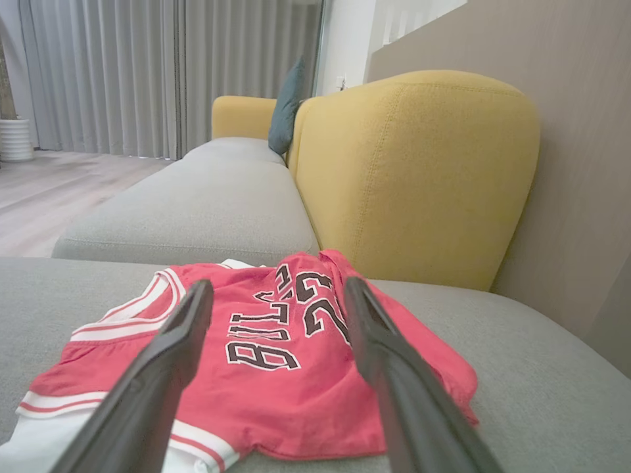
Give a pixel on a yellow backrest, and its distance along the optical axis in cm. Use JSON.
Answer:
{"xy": [418, 171], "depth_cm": 55.2}

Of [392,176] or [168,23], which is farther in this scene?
[168,23]

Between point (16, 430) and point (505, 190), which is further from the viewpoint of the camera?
point (505, 190)

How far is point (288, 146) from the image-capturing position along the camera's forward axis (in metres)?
1.871

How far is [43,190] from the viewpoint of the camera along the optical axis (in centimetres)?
192.5

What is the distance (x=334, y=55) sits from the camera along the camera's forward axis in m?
2.613

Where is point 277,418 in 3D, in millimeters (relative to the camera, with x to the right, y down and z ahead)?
(-25, 122, 205)

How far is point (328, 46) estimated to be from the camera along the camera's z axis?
9.516 feet

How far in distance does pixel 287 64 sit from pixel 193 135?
123.2 centimetres

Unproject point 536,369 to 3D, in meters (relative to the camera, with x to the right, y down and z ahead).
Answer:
(0.222, 0.135, 0.340)

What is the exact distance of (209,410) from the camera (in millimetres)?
210

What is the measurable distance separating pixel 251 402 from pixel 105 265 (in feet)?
1.110

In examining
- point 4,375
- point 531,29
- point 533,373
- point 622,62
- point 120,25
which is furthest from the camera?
point 120,25

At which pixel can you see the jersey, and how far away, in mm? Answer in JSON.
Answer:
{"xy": [274, 368], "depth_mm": 259}

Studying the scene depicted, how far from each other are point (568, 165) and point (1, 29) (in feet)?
14.029

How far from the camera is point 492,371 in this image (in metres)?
0.323

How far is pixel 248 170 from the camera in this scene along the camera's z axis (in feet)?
4.149

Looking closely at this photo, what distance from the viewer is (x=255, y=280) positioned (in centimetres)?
39.1

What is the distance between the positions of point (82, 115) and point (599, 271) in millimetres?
4229
